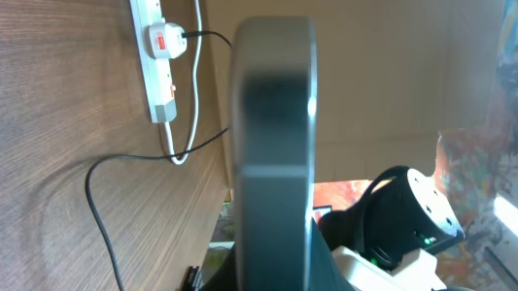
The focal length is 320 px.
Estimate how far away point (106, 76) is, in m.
0.369
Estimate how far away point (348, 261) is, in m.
0.156
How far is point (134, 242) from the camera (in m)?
0.414
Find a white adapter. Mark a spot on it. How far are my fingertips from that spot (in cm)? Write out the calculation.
Where the fingertips would meet: pixel (281, 228), depth ~ 9.5 cm
White adapter: pixel (161, 43), depth ~ 43.1 cm
Ahead = object depth - fingertip depth = 43.1 - 9.5 = 33.6 cm
Right of the fingertips ~ -16.8 cm
Down from the fingertips ~ -13.6 cm
Distance = sqrt(ahead**2 + right**2 + down**2) = sqrt(33.6**2 + (-16.8)**2 + (-13.6)**2) = 40.0 cm
